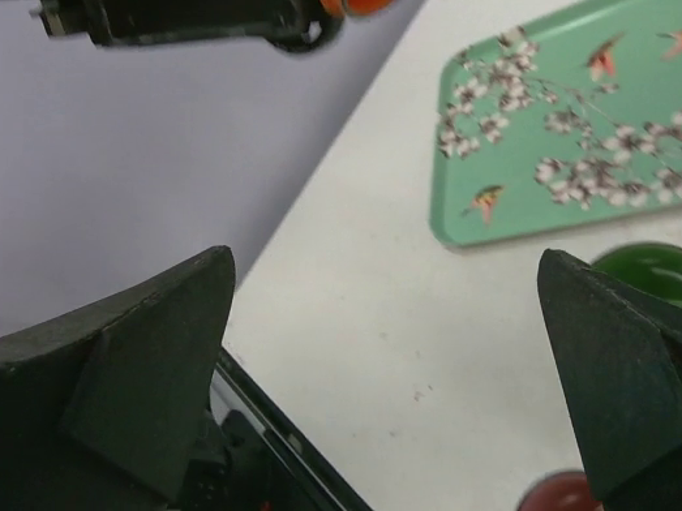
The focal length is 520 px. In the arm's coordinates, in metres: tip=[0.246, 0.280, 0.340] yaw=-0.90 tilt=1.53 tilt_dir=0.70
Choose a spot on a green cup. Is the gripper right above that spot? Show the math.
Green cup: pixel (664, 270)
Going straight down, the gripper lands at: (652, 453)
Gap right in the image ≈ 0.054 m
Gap up in the image ≈ 0.097 m
Image right, in the arm's axes = (cos(yaw), sin(yaw)) = (cos(-0.90), sin(-0.90)) = (0.622, -0.783)
Image up, in the arm's axes = (-sin(yaw), cos(yaw)) = (0.783, 0.622)
Move = gap right × image right + gap up × image up = 0.054 × (0.622, -0.783) + 0.097 × (0.783, 0.622) = (0.110, 0.018) m
Target = tip + move = (0.246, 0.280) + (0.110, 0.018) = (0.356, 0.298) m
Distance to move = √(0.110² + 0.018²) = 0.111 m
Lined up (within 0.02 m)? 0.111 ≥ 0.02, so no
